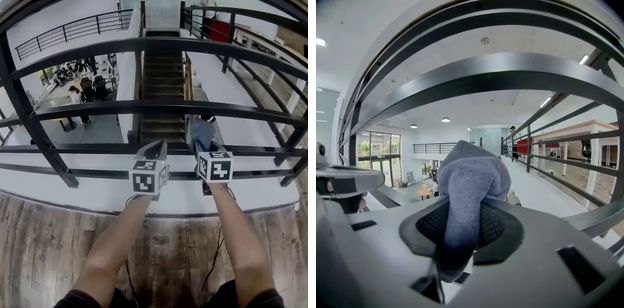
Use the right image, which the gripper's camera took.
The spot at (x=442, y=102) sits 522.1 centimeters from the camera.
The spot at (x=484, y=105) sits 588.8 centimeters from the camera.
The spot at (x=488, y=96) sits 489.6 centimeters from the camera.
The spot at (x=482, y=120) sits 618.9 centimeters from the camera.
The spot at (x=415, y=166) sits 807.9 centimeters from the camera.
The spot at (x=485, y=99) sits 523.5 centimeters from the camera.
